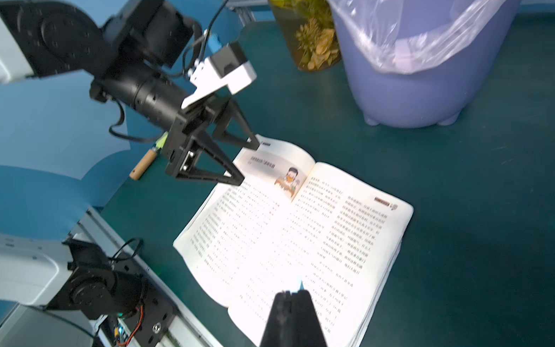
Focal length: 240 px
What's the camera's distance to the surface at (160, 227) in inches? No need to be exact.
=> About 20 inches
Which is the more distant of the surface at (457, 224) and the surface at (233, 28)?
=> The surface at (233, 28)
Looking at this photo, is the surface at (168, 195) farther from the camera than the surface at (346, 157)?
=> Yes
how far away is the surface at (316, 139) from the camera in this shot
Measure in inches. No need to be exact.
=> About 19 inches
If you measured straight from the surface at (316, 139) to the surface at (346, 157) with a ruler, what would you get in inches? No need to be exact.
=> About 3 inches
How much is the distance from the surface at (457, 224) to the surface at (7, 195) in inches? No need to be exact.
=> About 33 inches
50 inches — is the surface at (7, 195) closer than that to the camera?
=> Yes
